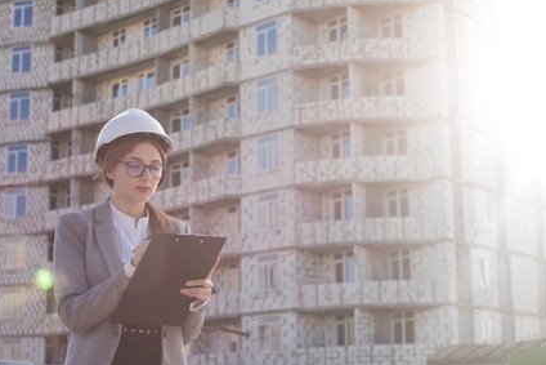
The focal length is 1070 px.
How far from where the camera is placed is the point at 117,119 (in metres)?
4.64

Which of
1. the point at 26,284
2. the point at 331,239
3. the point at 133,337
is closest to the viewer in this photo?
the point at 133,337

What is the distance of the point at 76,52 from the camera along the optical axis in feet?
189

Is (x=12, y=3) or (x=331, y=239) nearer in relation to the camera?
(x=331, y=239)

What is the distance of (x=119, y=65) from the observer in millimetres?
55264

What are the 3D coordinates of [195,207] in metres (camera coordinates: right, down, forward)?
(-3.68, 1.16, 50.75)

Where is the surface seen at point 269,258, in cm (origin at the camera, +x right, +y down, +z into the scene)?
(-14, 329, 4626)

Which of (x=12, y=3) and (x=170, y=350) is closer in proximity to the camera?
(x=170, y=350)

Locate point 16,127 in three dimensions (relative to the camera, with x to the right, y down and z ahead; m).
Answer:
(-13.87, -2.99, 58.32)

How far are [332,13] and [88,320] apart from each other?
4395cm

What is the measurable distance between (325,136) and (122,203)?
4263 cm

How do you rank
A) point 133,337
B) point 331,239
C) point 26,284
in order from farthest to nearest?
point 26,284, point 331,239, point 133,337

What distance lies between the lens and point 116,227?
4.64 metres

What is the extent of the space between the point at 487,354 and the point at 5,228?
33191 mm

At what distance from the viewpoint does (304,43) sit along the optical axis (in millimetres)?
47544

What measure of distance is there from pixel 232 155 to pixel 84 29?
40.7 ft

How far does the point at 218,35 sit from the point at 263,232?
1037 cm

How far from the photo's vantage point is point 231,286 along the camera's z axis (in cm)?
4933

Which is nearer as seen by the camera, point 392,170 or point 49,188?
point 392,170

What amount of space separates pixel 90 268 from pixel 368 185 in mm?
40896

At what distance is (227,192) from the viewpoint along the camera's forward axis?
48.4m

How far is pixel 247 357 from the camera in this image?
1809 inches

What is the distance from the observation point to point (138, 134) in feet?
15.0
